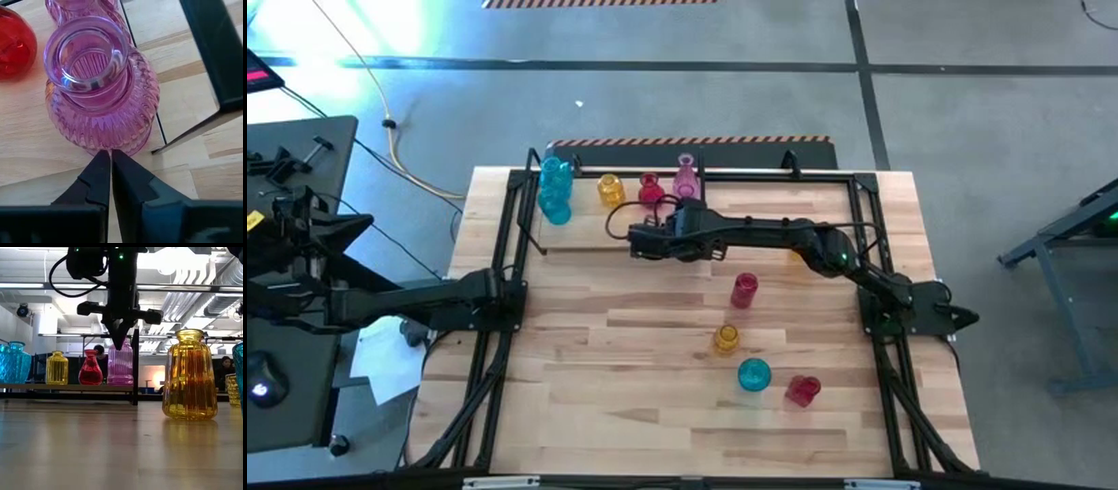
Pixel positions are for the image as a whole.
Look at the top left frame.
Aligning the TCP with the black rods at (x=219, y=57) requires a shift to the right.
